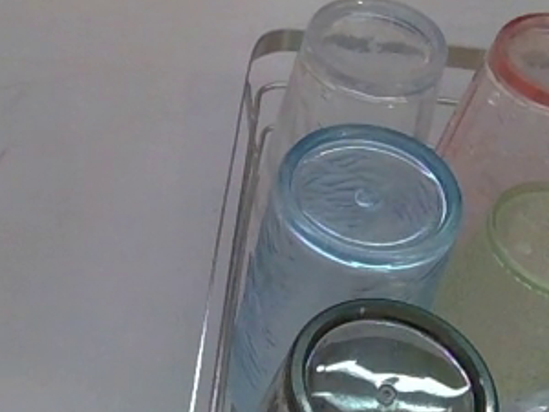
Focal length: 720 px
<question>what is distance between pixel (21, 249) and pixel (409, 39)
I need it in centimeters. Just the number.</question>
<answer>24.7</answer>
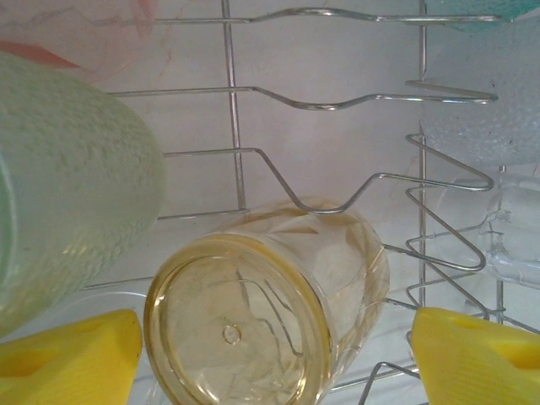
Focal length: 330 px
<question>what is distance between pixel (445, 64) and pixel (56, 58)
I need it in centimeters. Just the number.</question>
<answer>21.7</answer>
